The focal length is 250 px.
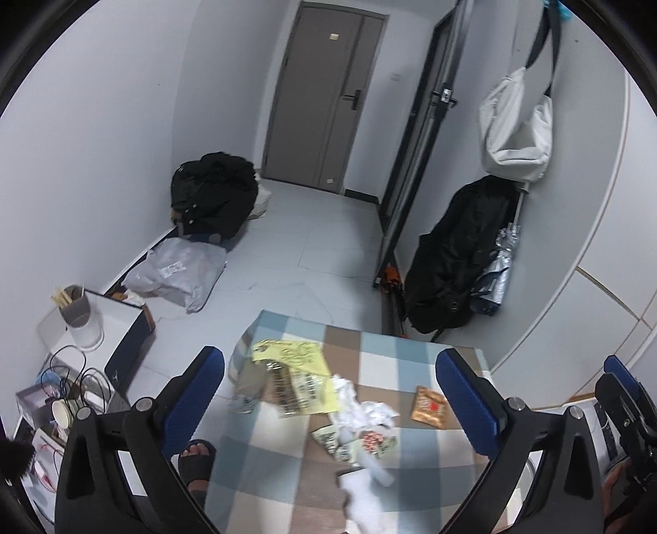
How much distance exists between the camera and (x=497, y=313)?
51.6 cm

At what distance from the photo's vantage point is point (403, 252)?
1.289 metres

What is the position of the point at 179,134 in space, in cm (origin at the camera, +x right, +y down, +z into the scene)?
(-73.9, -72.9, 94.6)

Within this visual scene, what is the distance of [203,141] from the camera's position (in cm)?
121.2

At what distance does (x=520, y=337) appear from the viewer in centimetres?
41.8

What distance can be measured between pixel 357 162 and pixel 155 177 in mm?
1882

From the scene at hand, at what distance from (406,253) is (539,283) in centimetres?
88.1

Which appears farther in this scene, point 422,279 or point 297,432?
point 422,279

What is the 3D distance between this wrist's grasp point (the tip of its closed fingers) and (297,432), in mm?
204

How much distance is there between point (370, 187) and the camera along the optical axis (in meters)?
2.418

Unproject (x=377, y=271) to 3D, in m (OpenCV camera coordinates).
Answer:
(0.250, -0.044, 1.256)

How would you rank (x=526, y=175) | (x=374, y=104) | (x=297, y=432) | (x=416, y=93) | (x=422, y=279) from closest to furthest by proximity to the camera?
(x=297, y=432), (x=526, y=175), (x=422, y=279), (x=416, y=93), (x=374, y=104)

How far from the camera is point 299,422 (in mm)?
277

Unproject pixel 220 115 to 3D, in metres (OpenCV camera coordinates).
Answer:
(-0.695, -1.069, 1.279)

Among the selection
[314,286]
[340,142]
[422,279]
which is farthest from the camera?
[340,142]

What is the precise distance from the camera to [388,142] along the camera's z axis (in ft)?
6.923

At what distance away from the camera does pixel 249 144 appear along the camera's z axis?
1.991 metres

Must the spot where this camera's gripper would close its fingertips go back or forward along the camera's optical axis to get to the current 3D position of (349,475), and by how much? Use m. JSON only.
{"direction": "forward", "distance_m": 0.086}

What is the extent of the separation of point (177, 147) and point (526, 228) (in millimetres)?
1438

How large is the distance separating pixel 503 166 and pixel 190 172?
1202 millimetres

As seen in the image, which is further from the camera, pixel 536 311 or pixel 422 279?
pixel 422 279

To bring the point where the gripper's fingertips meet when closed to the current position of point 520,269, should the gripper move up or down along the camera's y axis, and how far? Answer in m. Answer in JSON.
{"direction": "up", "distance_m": 0.060}

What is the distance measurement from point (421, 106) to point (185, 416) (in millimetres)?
2268

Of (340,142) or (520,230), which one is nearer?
(520,230)

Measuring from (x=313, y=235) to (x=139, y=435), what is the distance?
1595mm

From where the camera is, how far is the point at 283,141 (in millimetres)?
2193

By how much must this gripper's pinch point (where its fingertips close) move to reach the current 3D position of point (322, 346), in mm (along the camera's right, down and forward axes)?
(-8, 67, 249)
